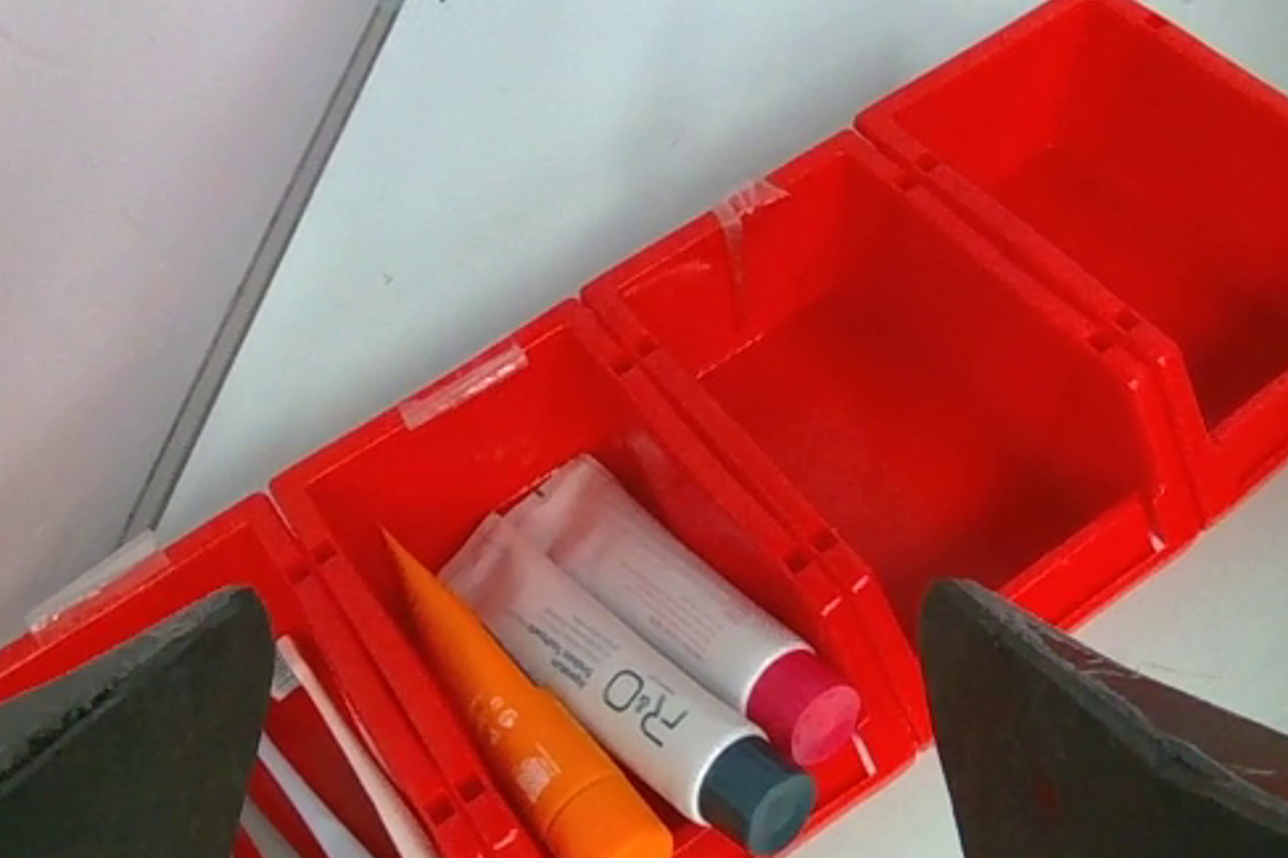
What's the white toothpaste tube at (674, 735)'s width? I need it in centimeters. Number only.
Answer: 3.1
Between the orange tube at (581, 806) and the white toothpaste tube at (674, 735), what's the distance? I need it in centimeters. Number only.
Answer: 3.2
